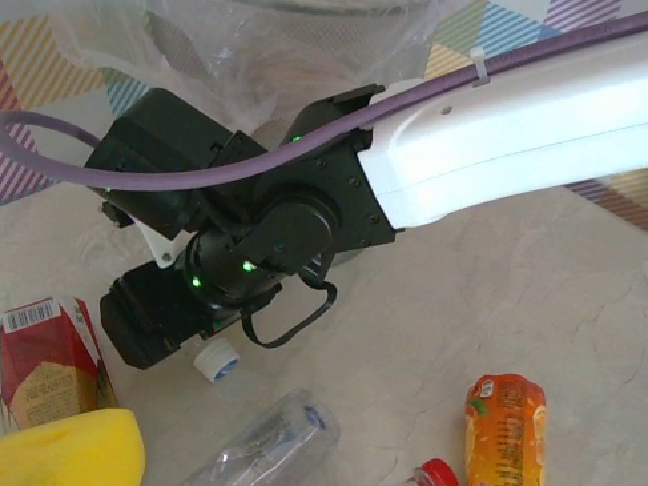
1. Quick check: width of the white cap in cm? Round it.
about 3 centimeters
2. Which is farther away in this picture, the orange bottle or the white cap?
the white cap
